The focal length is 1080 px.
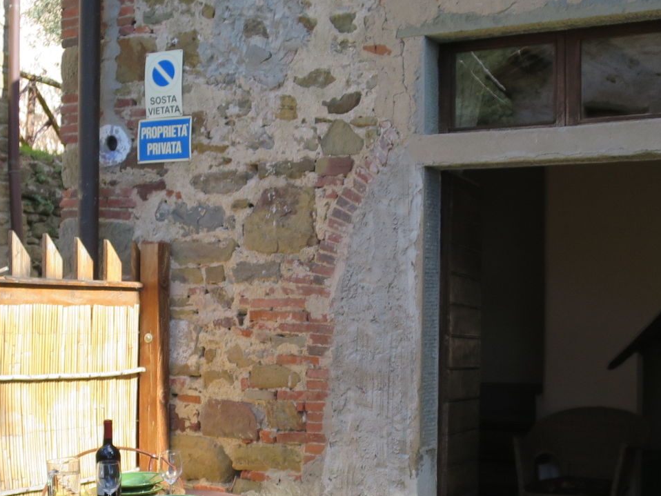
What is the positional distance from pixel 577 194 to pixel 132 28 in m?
3.56

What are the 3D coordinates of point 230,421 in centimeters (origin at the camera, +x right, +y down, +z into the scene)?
(-49, 85, 523)

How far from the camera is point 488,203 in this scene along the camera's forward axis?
7827mm

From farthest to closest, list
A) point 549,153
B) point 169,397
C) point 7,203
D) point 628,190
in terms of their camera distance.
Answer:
point 7,203 → point 628,190 → point 169,397 → point 549,153

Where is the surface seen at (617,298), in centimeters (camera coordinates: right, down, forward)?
(204, 36, 763)

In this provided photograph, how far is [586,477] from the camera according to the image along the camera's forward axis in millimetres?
6789

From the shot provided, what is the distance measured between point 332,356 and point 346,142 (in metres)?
0.99

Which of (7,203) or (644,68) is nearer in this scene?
(644,68)

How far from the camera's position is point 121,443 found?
524 cm

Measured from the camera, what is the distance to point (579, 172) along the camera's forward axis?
7781 mm

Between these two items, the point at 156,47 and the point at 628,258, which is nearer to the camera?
the point at 156,47

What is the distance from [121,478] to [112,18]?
2.69 metres

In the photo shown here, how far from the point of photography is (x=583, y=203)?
25.4ft

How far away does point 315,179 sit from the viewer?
508 centimetres

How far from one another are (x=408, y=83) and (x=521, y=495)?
2.75 meters

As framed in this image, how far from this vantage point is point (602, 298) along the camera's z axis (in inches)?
302

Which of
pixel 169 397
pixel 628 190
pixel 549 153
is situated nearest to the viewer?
pixel 549 153

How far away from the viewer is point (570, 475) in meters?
6.89

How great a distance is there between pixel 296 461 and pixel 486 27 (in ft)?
7.03

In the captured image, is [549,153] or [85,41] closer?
[549,153]

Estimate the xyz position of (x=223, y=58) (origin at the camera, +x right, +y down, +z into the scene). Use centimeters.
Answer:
(-52, -91, 537)

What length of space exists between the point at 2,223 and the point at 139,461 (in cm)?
505

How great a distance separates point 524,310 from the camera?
25.6 feet
